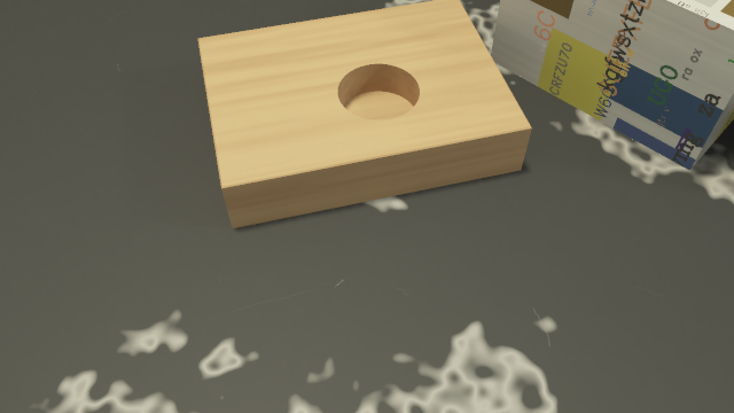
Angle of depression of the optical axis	52°
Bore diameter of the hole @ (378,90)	3cm
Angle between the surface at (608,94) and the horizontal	90°
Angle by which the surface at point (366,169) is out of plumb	0°
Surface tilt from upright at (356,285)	90°
